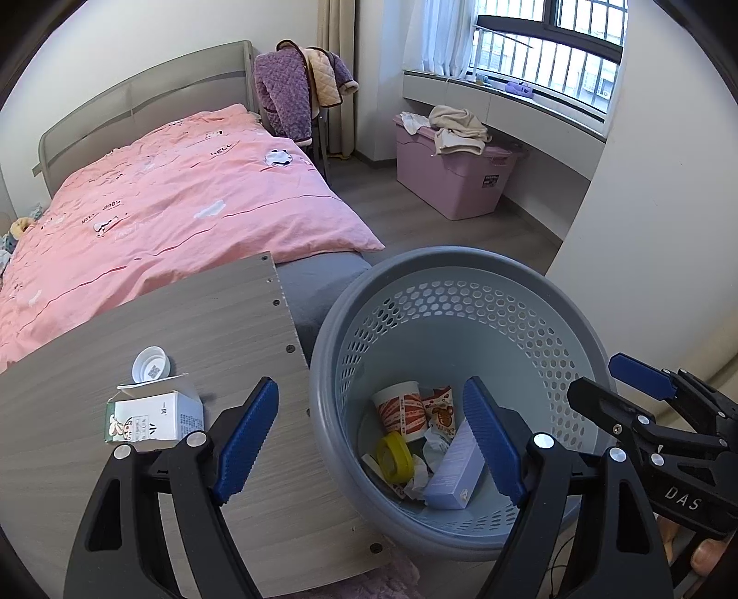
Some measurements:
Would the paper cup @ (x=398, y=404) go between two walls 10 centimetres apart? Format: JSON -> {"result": true}
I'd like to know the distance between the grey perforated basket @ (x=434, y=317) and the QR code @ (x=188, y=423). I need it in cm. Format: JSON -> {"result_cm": 26.6}
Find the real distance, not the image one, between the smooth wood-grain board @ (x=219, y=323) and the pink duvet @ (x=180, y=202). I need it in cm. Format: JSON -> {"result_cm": 55.0}
